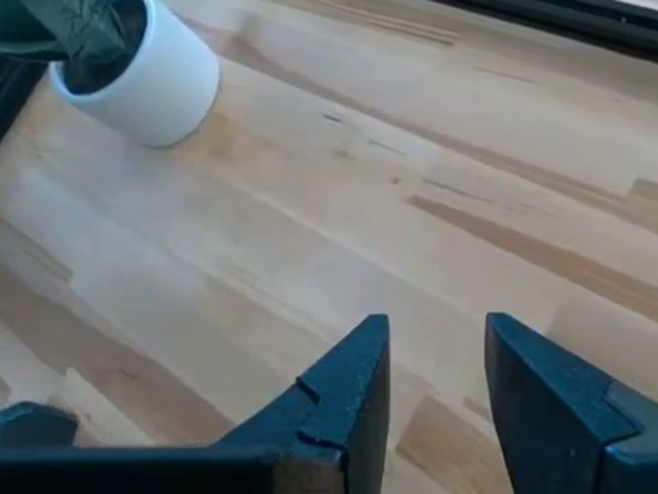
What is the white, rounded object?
It is a pot with a dark green plant in it.

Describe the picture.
A dark two-fingered gripper is held open over a light wooden surface, with a green plant in a white pot at the top left.

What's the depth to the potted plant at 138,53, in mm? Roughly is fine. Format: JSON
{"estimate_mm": 378}

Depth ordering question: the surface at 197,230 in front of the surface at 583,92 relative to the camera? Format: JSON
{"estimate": false}

